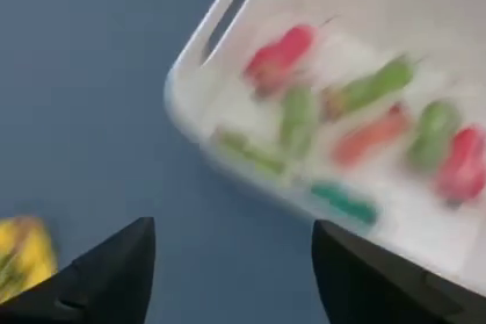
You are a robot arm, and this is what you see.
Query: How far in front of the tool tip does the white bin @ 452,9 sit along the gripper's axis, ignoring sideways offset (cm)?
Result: about 11cm
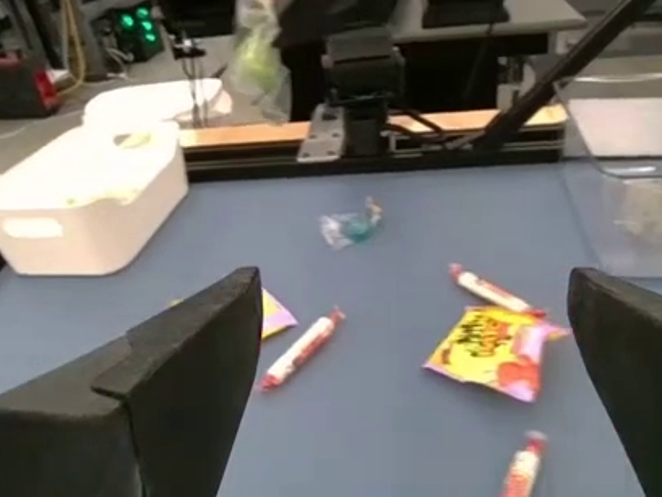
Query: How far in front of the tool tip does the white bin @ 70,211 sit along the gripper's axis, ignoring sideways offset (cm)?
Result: about 33cm
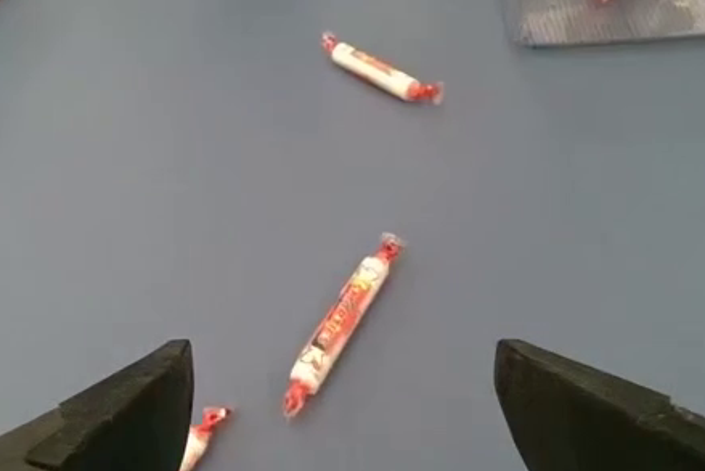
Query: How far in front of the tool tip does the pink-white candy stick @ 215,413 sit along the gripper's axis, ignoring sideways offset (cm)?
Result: about 7cm
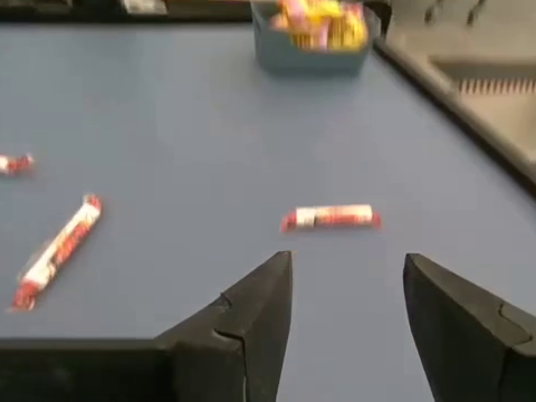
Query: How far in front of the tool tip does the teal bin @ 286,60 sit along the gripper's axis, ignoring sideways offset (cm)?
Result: about 37cm
